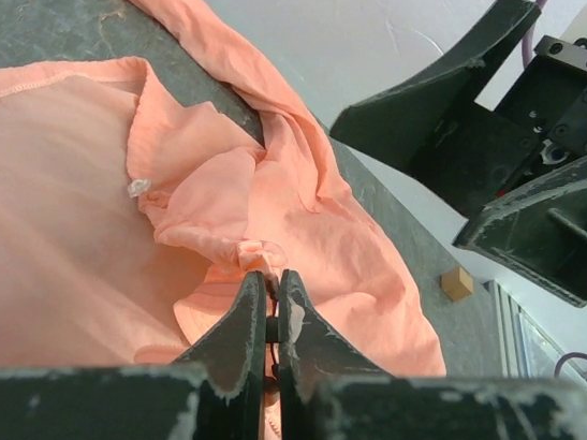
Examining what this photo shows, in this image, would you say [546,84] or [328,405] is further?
[546,84]

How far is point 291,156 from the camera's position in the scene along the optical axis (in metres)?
0.477

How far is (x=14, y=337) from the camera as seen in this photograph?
0.819 ft

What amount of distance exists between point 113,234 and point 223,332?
257mm

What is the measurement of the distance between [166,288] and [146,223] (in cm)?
5.3

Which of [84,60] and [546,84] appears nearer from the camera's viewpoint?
[546,84]

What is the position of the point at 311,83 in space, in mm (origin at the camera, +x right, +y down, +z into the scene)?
(25, -192, 653)

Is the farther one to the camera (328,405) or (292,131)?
(292,131)

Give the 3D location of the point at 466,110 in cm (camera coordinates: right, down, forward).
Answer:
(8.8, -5.6, 23.9)

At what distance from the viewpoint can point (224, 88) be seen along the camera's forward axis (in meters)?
0.511

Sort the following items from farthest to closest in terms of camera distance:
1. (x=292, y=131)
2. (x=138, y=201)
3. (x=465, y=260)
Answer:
(x=465, y=260), (x=292, y=131), (x=138, y=201)

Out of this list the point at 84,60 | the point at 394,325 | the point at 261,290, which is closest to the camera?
the point at 261,290

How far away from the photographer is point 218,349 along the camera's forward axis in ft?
0.279

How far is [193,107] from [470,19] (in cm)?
36.1

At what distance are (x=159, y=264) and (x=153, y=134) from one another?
0.380 feet

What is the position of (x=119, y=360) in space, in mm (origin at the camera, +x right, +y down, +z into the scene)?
(-108, 87, 283)

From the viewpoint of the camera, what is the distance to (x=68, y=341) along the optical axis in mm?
268

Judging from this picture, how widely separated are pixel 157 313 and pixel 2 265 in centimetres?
10.0

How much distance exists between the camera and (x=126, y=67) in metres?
0.404

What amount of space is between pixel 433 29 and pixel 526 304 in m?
0.495

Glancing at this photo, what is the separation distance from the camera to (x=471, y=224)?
0.493 ft

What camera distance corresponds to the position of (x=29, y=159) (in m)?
0.307

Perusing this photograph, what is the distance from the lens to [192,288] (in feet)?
1.134
